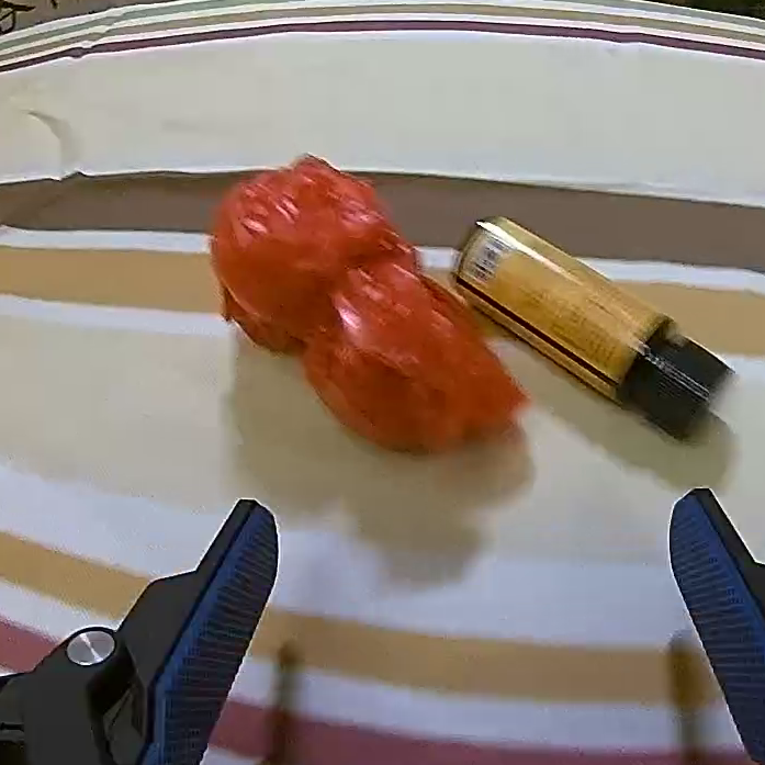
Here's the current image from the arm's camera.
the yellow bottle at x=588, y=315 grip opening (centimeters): 2.4
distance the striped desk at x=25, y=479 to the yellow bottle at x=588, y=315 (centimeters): 15.0
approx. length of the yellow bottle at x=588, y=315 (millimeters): 72
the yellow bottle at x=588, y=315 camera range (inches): 6.0
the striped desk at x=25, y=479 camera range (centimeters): 14.5
